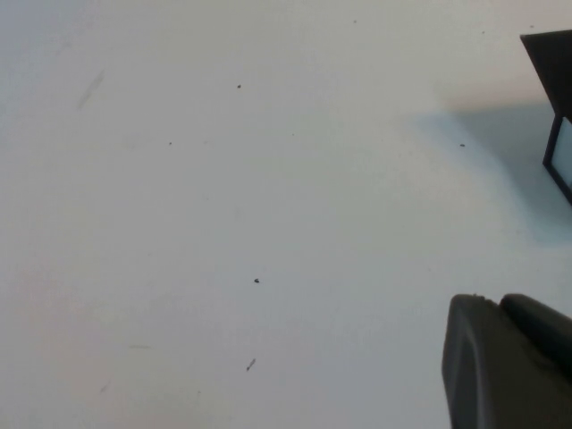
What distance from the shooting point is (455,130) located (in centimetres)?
41.5

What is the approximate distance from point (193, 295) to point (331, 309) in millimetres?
86

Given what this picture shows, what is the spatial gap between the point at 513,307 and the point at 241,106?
41.0 cm

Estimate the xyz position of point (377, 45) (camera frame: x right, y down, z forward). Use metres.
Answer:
(0.094, -0.174, 0.535)

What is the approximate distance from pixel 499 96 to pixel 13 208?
0.395m

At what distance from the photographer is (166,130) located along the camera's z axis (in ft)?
1.566

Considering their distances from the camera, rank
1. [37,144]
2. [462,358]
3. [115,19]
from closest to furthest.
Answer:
[462,358] → [37,144] → [115,19]

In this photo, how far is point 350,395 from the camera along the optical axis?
0.268 m

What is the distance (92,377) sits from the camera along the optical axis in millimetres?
299

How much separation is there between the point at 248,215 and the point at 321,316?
10.3 cm

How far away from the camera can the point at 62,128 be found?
0.504m

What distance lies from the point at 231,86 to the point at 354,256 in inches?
10.10

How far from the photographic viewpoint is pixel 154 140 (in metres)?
0.468

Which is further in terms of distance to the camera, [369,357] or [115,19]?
[115,19]

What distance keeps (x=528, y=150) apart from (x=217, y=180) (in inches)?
8.90

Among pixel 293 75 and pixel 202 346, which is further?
pixel 293 75

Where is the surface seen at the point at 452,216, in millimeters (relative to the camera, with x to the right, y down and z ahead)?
(109, -3, 347)

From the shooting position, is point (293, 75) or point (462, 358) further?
point (293, 75)

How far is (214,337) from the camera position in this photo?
30.6 centimetres

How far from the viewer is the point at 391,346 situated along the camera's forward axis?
0.285m

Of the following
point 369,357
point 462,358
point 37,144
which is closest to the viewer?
point 462,358

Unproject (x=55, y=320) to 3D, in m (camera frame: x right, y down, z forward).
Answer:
(-0.139, 0.061, 0.334)

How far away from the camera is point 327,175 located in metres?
0.398
